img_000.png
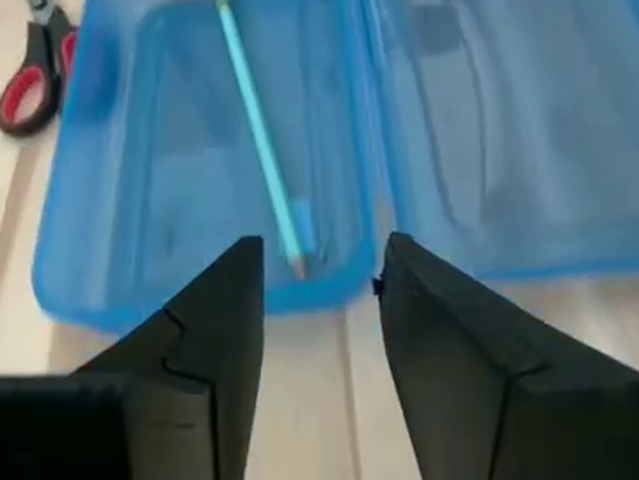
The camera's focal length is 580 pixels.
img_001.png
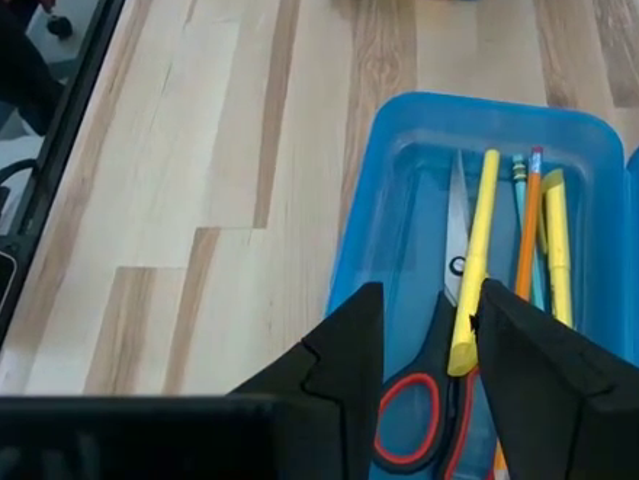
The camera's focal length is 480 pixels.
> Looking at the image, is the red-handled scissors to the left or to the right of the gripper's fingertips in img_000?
Left
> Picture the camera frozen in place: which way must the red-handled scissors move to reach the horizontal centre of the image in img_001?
Left
